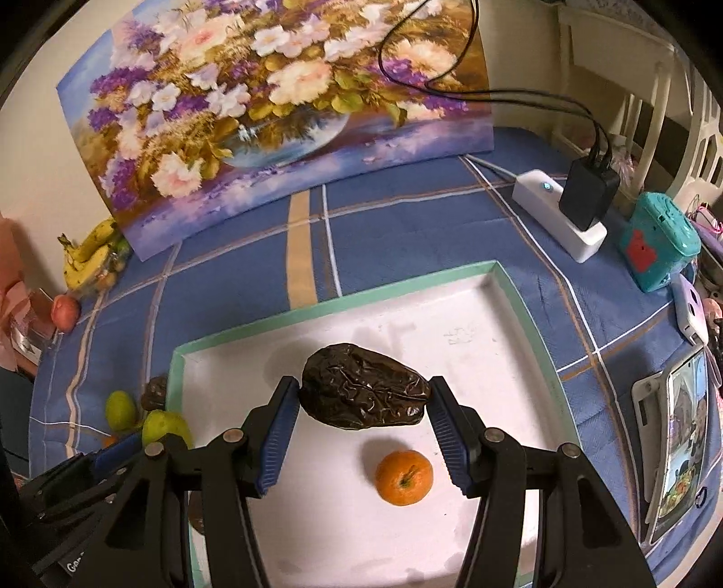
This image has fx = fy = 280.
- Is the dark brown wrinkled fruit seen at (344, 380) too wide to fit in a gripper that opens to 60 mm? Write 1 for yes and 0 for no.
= 0
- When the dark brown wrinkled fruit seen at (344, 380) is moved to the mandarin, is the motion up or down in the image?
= down
